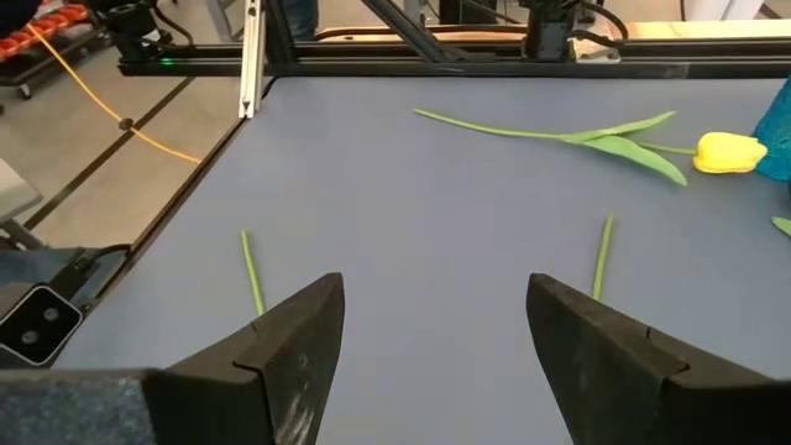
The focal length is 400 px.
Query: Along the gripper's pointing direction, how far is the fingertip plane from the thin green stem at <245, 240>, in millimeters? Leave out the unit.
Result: 226
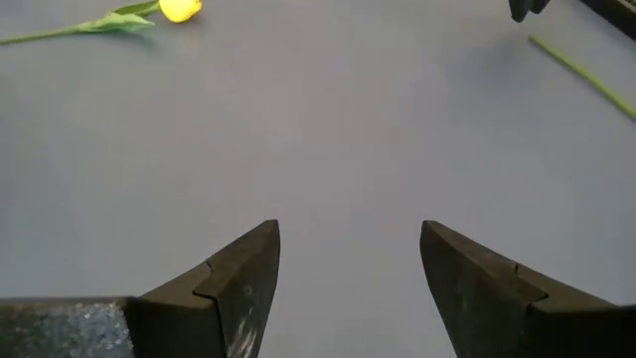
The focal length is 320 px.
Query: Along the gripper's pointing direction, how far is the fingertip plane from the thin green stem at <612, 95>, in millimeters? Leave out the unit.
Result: 202
